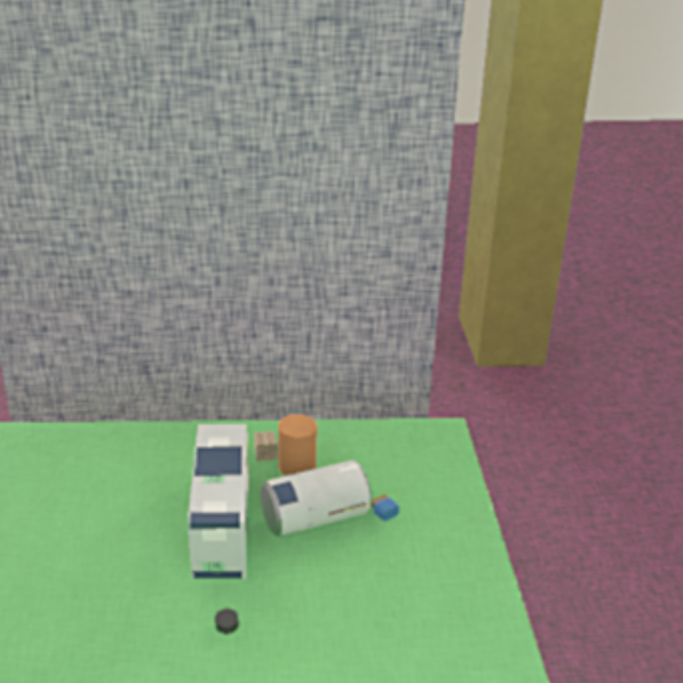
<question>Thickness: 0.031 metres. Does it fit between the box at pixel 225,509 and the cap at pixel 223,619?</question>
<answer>yes</answer>
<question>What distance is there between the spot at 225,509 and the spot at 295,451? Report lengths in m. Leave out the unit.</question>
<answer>0.182</answer>
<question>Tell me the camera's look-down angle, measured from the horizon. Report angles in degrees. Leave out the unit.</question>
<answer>31</answer>
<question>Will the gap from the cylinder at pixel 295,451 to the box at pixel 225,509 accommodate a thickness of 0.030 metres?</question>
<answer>yes</answer>
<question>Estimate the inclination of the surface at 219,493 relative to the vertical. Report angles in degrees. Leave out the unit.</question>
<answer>90</answer>
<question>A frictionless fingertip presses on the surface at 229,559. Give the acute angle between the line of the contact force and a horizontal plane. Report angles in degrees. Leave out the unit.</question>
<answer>0</answer>
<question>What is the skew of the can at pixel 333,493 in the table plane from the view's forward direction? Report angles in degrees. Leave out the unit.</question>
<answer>65</answer>
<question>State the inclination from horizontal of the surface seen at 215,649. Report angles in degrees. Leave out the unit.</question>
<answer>0</answer>
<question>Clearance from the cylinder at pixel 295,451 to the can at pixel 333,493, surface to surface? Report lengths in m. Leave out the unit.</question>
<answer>0.044</answer>
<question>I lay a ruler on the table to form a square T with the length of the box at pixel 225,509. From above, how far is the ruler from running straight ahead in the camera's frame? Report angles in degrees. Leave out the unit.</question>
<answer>86</answer>
